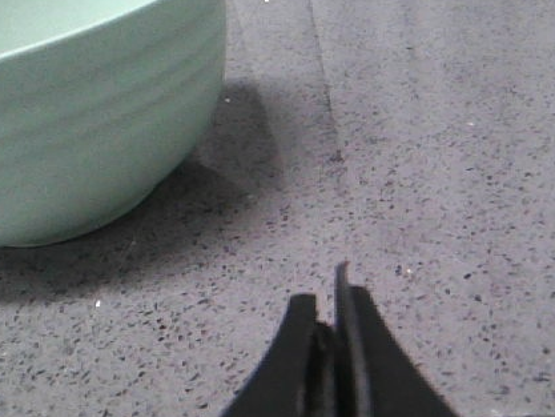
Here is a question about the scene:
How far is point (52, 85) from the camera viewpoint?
0.694 ft

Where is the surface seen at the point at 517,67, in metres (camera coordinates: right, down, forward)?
(0.133, -0.078, 0.354)

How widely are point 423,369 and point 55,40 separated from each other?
0.493ft

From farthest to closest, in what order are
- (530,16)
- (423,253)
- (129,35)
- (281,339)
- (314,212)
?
(530,16), (314,212), (423,253), (129,35), (281,339)

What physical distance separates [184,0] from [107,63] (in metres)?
0.039

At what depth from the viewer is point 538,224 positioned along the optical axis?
24.1 cm

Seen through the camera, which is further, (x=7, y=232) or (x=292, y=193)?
(x=292, y=193)

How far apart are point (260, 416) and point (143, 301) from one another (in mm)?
181

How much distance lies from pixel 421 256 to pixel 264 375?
0.161 meters

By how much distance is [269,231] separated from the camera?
0.273 meters

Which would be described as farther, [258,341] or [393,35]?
[393,35]

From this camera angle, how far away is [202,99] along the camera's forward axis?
270 millimetres

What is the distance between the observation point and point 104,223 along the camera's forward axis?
290 mm

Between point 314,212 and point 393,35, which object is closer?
point 314,212

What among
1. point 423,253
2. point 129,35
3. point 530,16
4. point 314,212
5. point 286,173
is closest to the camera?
point 129,35

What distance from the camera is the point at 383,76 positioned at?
380mm

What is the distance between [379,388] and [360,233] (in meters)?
0.177

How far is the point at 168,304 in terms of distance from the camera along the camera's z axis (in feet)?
0.815

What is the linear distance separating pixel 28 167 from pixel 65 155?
12 mm

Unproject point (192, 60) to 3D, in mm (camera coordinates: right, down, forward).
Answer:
(-33, -57, 250)

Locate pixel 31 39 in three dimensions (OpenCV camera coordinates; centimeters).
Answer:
(-13.7, -9.5, 37.3)

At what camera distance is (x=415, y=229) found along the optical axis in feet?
0.831

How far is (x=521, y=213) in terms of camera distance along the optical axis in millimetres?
248
